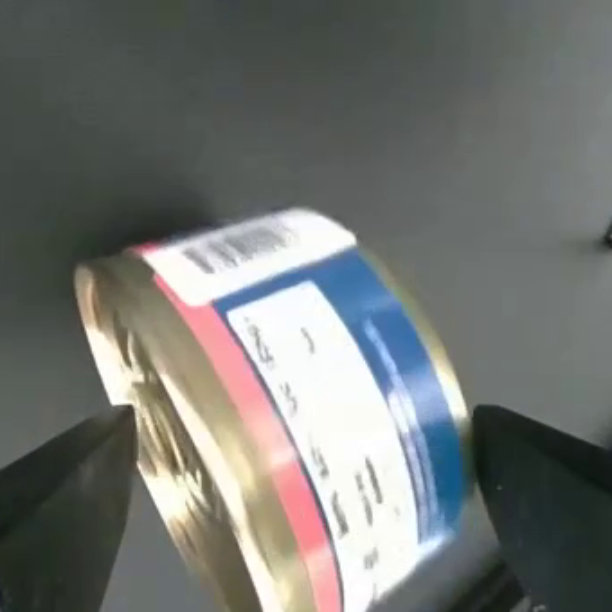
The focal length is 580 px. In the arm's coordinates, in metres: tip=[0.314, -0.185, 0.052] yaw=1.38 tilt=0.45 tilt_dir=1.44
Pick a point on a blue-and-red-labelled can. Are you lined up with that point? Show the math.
Blue-and-red-labelled can: at (269, 350)
Where the gripper would land: (301, 426)
Gap right in the picture ≈ -0.016 m
Gap up in the picture ≈ 0.022 m
Picture right, in the arm's axes = (cos(yaw), sin(yaw)) = (cos(1.38), sin(1.38)) = (0.190, 0.982)
Picture up, in the arm's axes = (-sin(yaw), cos(yaw)) = (-0.982, 0.190)
Move = gap right * picture right + gap up * picture up = -0.016 * (0.190, 0.982) + 0.022 * (-0.982, 0.190) = (-0.025, -0.012) m
Target = tip + move = (0.314, -0.185) + (-0.025, -0.012) = (0.289, -0.197) m
Distance to move = sqrt((-0.025)^2 + (-0.012)^2) = 0.028 m
Lined up (within 0.02 m)? 0.028 >= 0.02, so no
